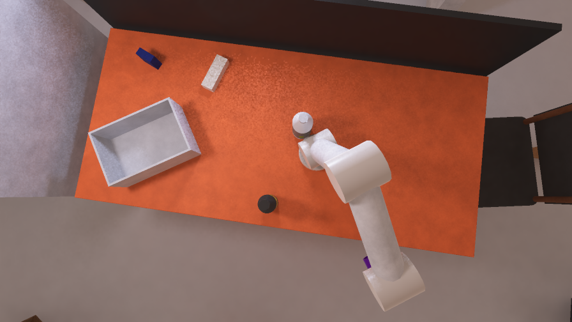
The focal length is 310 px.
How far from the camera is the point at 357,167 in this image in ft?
2.07

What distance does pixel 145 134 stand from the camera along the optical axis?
117.1 centimetres

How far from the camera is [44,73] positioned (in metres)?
1.05

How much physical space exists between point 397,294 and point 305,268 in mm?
1277

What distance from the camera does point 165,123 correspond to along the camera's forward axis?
3.850ft

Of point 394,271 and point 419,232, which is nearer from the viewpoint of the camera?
point 394,271

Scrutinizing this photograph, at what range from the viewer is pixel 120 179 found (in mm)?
1036

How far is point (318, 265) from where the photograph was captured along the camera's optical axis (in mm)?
1933

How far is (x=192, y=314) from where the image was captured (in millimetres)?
1918

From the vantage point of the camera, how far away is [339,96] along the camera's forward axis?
117.3 cm

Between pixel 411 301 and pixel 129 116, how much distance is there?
6.073 feet

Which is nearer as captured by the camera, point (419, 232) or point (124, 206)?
point (419, 232)

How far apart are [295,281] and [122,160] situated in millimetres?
1263

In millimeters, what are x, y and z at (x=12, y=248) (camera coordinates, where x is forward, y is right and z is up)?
(1985, -1750, -562)

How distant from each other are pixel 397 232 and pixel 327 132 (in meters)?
0.45

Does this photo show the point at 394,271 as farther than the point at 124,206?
No

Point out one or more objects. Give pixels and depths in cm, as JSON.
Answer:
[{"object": "box", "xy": [149, 58], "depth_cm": 113.1}, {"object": "block", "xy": [215, 73], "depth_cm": 115.8}, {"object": "bottle", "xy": [267, 204], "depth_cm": 90.7}]

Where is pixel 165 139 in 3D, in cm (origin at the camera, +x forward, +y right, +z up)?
(116.7, -45.3, 8.0)
